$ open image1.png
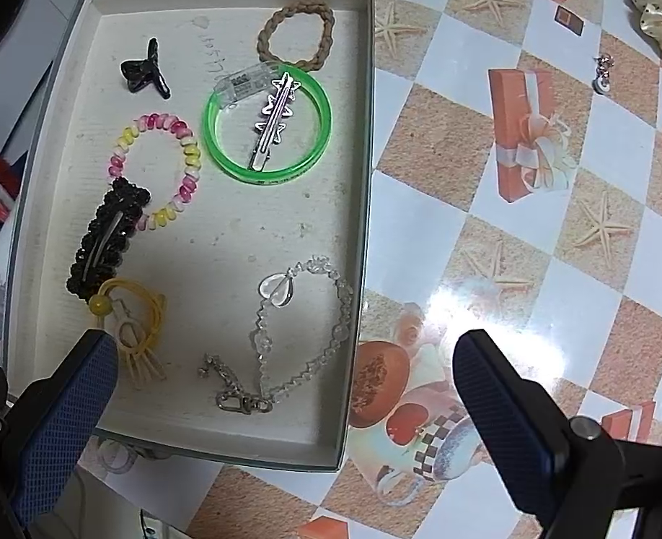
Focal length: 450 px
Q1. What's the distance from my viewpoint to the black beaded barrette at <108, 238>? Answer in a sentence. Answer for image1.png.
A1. By my estimate, the black beaded barrette at <108, 238> is 24.2 centimetres from the camera.

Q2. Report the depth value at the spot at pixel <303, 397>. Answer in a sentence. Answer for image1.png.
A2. The camera sees the spot at pixel <303, 397> at a depth of 25.1 centimetres.

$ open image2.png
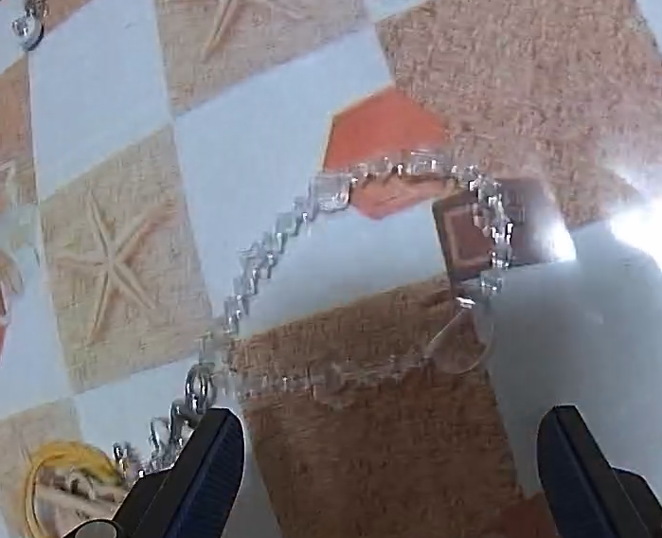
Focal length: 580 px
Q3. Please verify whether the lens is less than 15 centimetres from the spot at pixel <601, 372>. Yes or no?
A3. Yes.

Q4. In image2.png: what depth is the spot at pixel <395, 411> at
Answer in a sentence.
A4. Measured from the camera, the spot at pixel <395, 411> is 13.3 centimetres away.

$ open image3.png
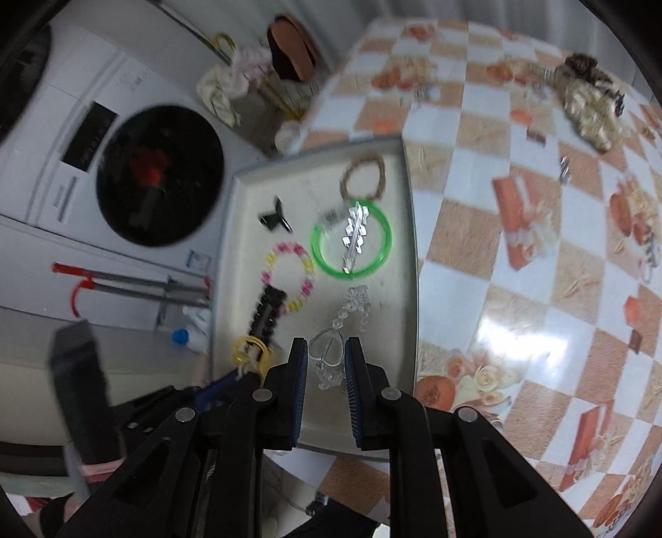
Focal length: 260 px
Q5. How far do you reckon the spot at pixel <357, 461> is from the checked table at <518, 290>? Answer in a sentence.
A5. Measured point to point, the spot at pixel <357, 461> and the checked table at <518, 290> are 21.6 centimetres apart.

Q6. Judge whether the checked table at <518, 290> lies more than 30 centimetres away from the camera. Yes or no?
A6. No.

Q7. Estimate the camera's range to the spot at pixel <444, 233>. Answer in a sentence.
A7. In this image, the depth of the spot at pixel <444, 233> is roughly 21.1 centimetres.

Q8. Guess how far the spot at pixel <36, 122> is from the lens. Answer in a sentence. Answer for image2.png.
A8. The estimated depth of the spot at pixel <36, 122> from the camera is 19.0 centimetres.

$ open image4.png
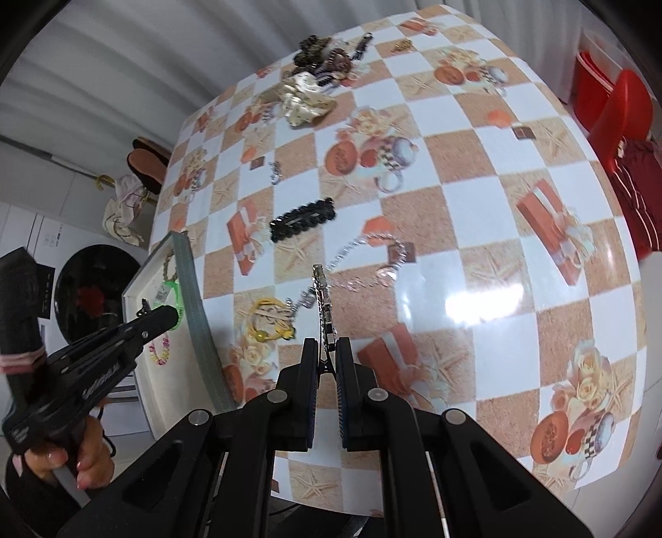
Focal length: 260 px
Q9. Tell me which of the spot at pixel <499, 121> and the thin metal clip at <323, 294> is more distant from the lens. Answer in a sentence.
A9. Ranking the spot at pixel <499, 121> and the thin metal clip at <323, 294> by depth, the farther comes out as the spot at pixel <499, 121>.

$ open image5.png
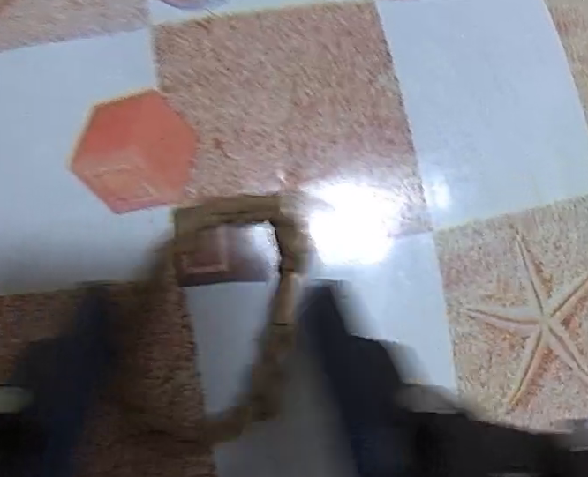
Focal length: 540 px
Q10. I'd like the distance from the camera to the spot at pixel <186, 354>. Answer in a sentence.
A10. From the lens, the spot at pixel <186, 354> is about 12.7 centimetres away.

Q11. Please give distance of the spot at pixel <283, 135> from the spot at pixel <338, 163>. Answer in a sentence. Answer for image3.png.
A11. The spot at pixel <338, 163> lies at a distance from the spot at pixel <283, 135> of about 66.3 centimetres.

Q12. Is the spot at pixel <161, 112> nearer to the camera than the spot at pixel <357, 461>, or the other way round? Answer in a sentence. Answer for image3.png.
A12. When the spot at pixel <357, 461> and the spot at pixel <161, 112> are compared by distance to the camera, the closer is the spot at pixel <357, 461>.

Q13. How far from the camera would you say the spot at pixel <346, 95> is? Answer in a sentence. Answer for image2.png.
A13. The spot at pixel <346, 95> lies at roughly 14.3 centimetres from the camera.

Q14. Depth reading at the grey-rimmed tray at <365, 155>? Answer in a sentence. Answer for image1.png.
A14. Measured from the camera, the grey-rimmed tray at <365, 155> is 24.3 centimetres away.

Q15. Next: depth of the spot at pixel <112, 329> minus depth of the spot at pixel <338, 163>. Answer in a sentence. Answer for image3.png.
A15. The offset in depth of the spot at pixel <112, 329> relative to the spot at pixel <338, 163> is 38.9 centimetres.

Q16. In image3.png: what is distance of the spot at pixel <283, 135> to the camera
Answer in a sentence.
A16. The distance from the camera to the spot at pixel <283, 135> is 77.8 centimetres.

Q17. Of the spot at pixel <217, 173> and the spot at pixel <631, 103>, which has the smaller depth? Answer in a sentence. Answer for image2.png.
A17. Of the two, the spot at pixel <217, 173> and the spot at pixel <631, 103>, the one nearest the camera is the spot at pixel <631, 103>.

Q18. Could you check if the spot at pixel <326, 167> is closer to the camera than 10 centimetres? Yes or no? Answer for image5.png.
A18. No.

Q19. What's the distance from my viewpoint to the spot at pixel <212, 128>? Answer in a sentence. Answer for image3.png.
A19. The photo places the spot at pixel <212, 128> at a depth of 74.1 centimetres.

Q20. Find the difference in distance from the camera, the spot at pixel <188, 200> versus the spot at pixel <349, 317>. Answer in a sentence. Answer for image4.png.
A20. The spot at pixel <188, 200> is farther from the camera than the spot at pixel <349, 317> by 16.4 centimetres.

